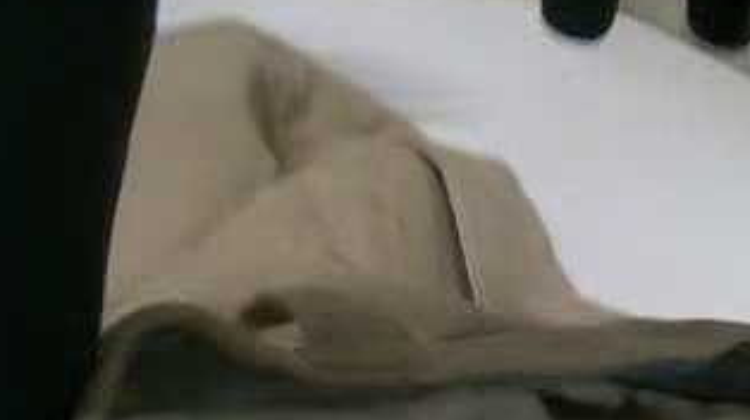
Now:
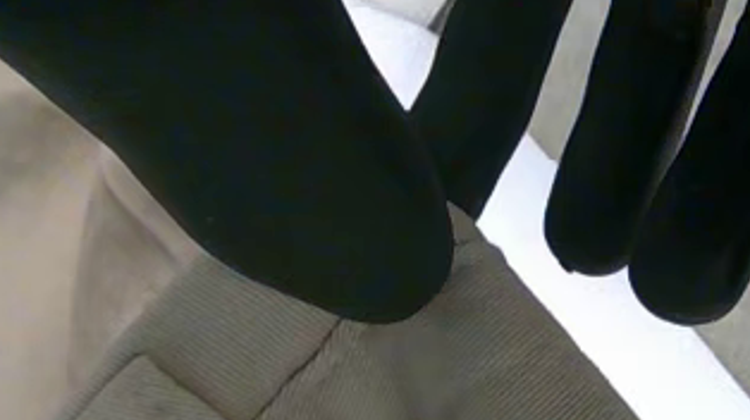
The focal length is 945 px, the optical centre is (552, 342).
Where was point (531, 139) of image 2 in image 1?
[746, 77]
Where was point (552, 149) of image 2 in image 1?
out of view
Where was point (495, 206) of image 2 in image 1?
out of view
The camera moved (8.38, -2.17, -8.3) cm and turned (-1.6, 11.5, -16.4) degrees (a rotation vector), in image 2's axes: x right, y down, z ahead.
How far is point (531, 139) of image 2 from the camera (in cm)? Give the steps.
In image 1: (746, 77)
Lens distortion: small
With the camera's turn undone = (746, 77) rotated by (1.6, -11.5, 16.4) degrees = (626, 94)
Shift in x = 626 − 531 = 95 px
Pixels from centre = 626 − 552 = 74 px
Depth = (focal length × move right − pixels from centre × move ahead) / shift = (945 × 8.38 − 74 × (-8.3)) / 95 = (7919.1 − (-614.2)) / 95 = 8533.3 / 95 = 89.8 cm
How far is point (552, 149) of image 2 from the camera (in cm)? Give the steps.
In image 1: out of view, so can't triangulate
Depth by eye ≈ 88.6 cm
